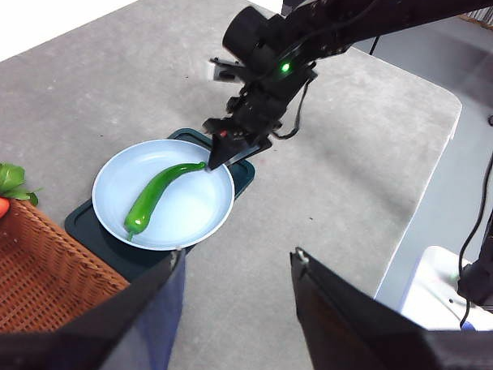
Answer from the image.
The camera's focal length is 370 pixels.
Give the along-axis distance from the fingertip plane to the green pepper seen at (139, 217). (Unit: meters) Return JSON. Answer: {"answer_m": 0.342}
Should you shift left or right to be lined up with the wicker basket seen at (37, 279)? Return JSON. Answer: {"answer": "left"}
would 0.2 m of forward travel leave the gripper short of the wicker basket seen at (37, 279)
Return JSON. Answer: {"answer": true}
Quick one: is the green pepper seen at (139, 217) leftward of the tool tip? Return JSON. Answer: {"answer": true}
